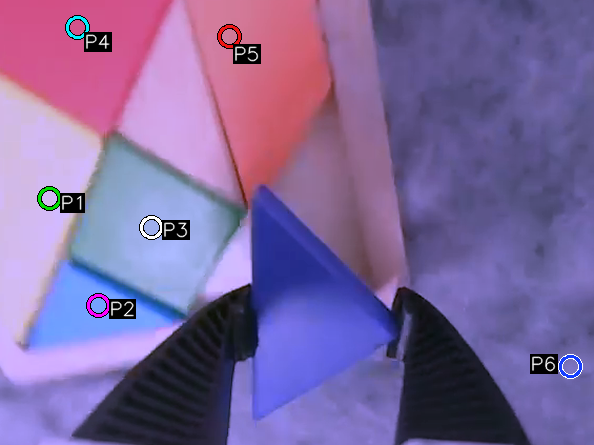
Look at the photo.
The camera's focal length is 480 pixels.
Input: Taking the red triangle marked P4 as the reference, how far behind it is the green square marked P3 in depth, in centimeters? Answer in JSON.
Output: {"value_cm": 2.3}
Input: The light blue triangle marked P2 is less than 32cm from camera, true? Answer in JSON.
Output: {"value": true}
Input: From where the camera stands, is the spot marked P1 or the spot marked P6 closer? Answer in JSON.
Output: {"value": "spot marked P1"}
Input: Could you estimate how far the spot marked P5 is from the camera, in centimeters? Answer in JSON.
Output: {"value_cm": 9.9}
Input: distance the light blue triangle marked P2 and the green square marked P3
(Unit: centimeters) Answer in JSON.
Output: {"value_cm": 3.0}
